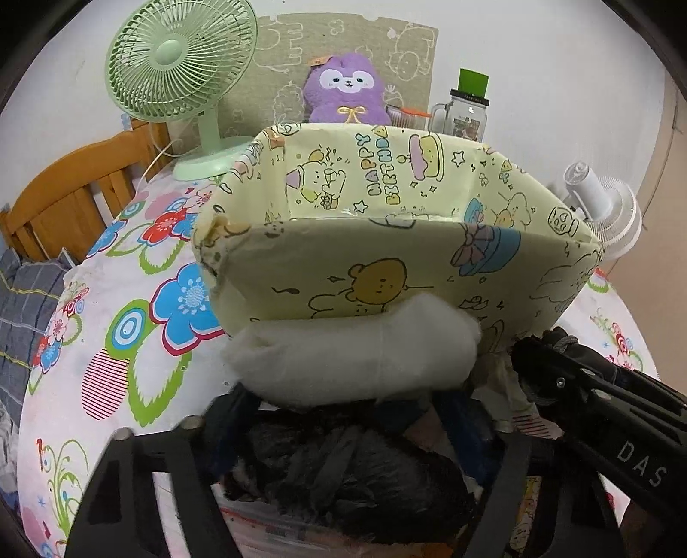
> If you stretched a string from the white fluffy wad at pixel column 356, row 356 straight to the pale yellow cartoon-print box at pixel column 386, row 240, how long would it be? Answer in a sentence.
Between the white fluffy wad at pixel column 356, row 356 and the pale yellow cartoon-print box at pixel column 386, row 240, the distance is 1.4 in.
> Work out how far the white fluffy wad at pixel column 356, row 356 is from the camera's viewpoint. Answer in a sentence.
The white fluffy wad at pixel column 356, row 356 has a depth from the camera of 3.2 in.
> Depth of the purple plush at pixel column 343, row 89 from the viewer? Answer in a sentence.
Along the camera's viewing axis, the purple plush at pixel column 343, row 89 is 12.9 in out.
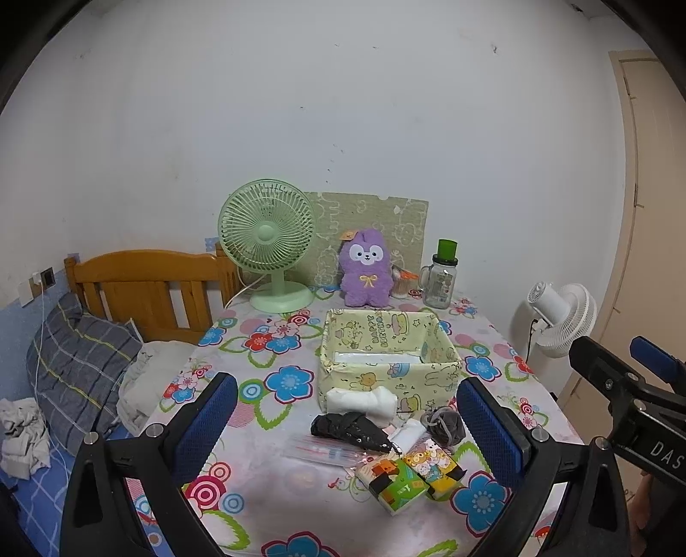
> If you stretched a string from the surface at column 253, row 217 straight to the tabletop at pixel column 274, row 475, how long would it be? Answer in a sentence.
Between the surface at column 253, row 217 and the tabletop at pixel column 274, row 475, the distance is 18.7 in.
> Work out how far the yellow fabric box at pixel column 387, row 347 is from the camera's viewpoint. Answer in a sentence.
The yellow fabric box at pixel column 387, row 347 has a depth from the camera of 19.2 in.
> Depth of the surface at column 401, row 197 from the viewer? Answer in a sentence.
Along the camera's viewing axis, the surface at column 401, row 197 is 28.6 in out.
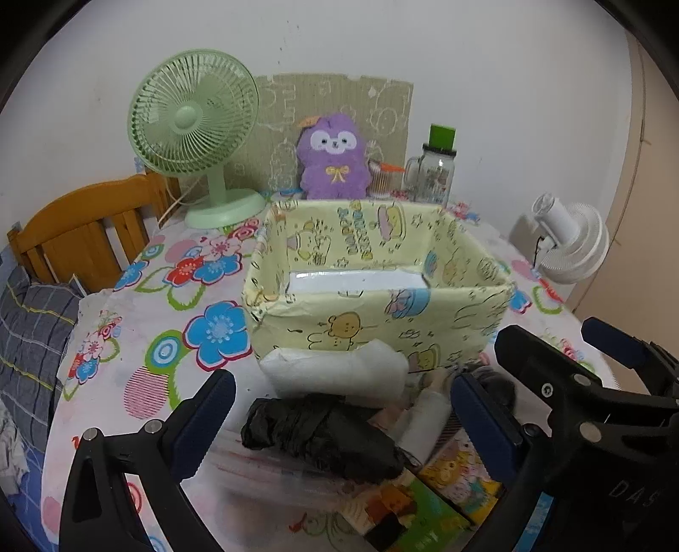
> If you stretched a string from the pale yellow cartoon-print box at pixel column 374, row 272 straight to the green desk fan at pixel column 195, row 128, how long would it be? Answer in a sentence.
Between the pale yellow cartoon-print box at pixel column 374, row 272 and the green desk fan at pixel column 195, row 128, the distance is 13.1 in.
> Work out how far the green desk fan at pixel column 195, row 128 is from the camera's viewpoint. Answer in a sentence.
The green desk fan at pixel column 195, row 128 has a depth from the camera of 10.8 in.
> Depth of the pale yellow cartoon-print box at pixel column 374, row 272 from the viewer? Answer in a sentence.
Along the camera's viewing axis, the pale yellow cartoon-print box at pixel column 374, row 272 is 12.4 in out.
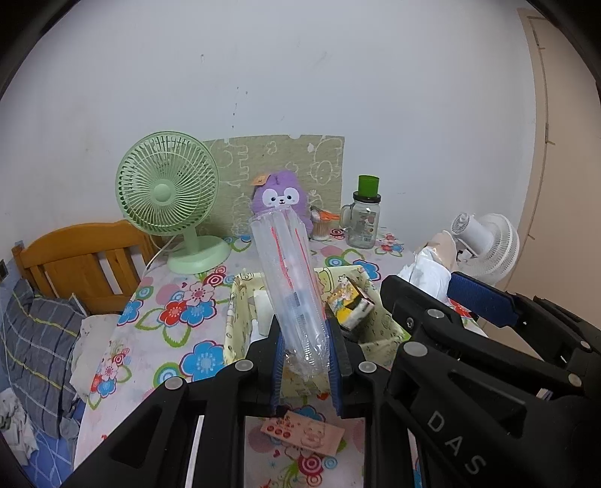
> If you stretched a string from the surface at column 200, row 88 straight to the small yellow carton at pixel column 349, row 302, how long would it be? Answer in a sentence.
Between the surface at column 200, row 88 and the small yellow carton at pixel column 349, row 302, the distance is 24.4 in.
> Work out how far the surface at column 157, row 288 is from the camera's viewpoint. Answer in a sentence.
The surface at column 157, row 288 has a depth from the camera of 17.7 in.
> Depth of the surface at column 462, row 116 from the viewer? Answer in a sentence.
Along the camera's viewing axis, the surface at column 462, row 116 is 22.3 in out.
